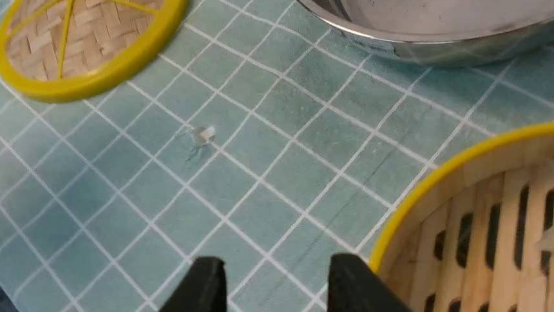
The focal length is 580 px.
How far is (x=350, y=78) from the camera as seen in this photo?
18.22 inches

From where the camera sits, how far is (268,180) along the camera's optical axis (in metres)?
0.441

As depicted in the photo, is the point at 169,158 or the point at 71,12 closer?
the point at 169,158

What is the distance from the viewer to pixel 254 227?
0.425 m

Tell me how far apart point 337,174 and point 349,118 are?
0.048m

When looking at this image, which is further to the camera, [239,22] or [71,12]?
[71,12]

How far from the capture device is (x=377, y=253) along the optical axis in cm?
32.1

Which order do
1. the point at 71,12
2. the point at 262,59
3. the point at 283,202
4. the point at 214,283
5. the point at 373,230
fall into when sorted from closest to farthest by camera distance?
the point at 214,283 < the point at 373,230 < the point at 283,202 < the point at 262,59 < the point at 71,12

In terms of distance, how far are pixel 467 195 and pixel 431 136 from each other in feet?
0.220

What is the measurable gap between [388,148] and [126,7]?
298 millimetres

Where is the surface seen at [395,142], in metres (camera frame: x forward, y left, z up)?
(0.421, -0.085, 0.010)

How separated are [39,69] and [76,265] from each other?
21.1 centimetres

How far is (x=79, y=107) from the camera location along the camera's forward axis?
54.9 centimetres

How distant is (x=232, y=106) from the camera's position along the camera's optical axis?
48.8 centimetres

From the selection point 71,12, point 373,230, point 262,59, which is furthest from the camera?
point 71,12

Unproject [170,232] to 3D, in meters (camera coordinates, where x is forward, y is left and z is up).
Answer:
(0.447, 0.082, -0.059)

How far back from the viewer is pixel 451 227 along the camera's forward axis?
0.353 metres

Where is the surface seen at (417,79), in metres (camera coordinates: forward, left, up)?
(0.441, -0.105, 0.057)

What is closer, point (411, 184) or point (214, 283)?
point (214, 283)

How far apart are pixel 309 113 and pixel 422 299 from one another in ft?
0.581

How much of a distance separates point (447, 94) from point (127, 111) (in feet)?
0.911

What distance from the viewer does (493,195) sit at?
1.164 ft

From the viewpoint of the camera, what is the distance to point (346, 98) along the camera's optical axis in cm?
45.5
